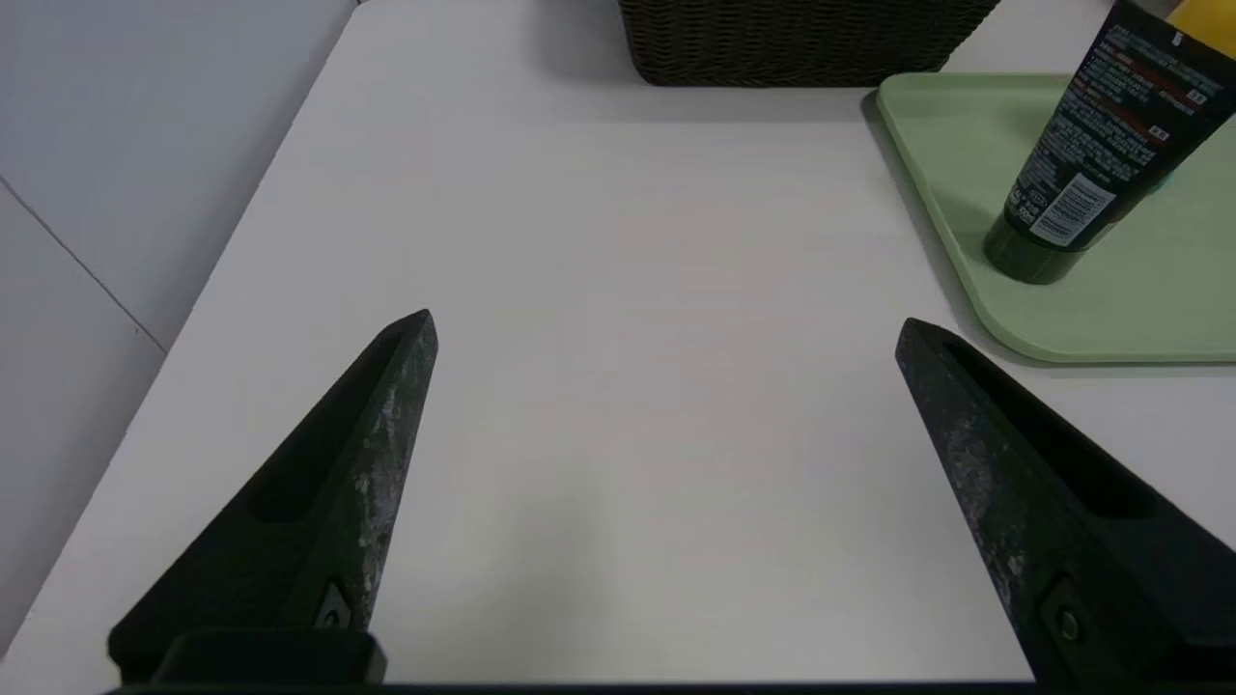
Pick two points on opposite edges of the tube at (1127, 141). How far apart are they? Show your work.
True size ≈ 6.2 cm
Opposite edges: (1058, 102), (1175, 169)
Size in pixels = √((1175 − 1058)² + (169 − 102)²) = 135 px
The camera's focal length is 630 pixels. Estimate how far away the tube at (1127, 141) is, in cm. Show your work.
Depth = focal length × true size ÷ size in pixels = 630 × 6.2 ÷ 135 = 28.9 cm
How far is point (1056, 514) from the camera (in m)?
0.08
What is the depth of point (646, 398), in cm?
30.0
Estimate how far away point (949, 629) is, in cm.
23.5
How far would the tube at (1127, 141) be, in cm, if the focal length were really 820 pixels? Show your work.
Depth = focal length × true size ÷ size in pixels = 820 × 6.2 ÷ 135 = 37.7 cm
